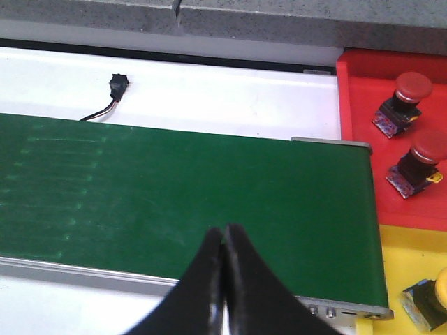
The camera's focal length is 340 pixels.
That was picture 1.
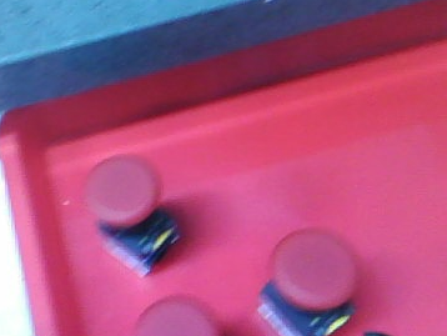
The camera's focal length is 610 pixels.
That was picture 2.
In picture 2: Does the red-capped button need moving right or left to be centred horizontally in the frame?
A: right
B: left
A
